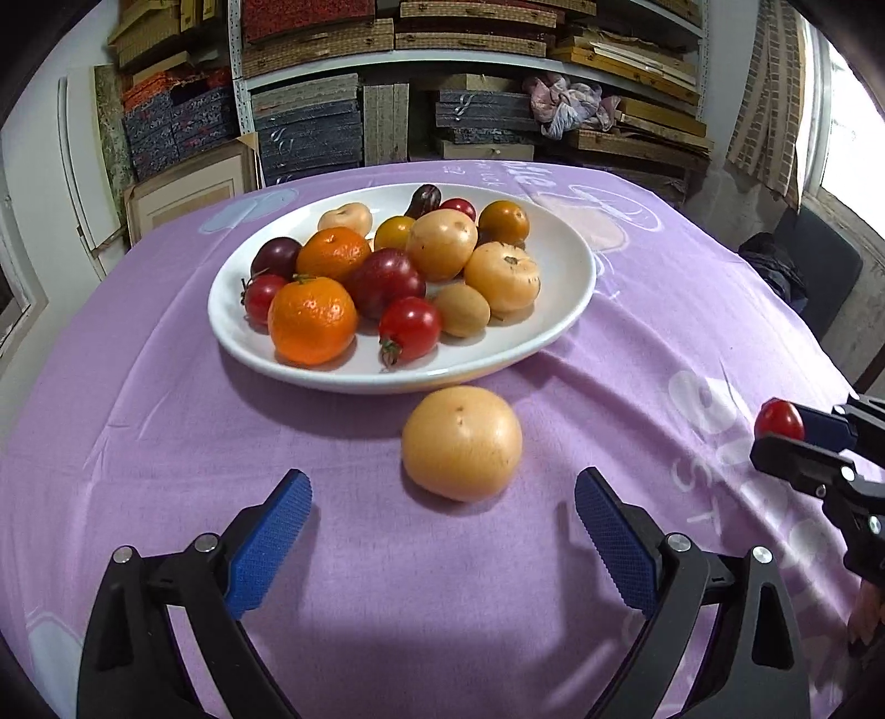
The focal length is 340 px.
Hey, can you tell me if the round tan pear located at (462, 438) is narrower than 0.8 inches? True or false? false
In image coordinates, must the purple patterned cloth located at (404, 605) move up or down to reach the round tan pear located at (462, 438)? up
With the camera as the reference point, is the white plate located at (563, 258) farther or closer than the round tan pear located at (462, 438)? farther
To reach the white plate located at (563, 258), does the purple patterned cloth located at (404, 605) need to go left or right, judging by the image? right
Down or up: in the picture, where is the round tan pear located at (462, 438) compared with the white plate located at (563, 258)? down
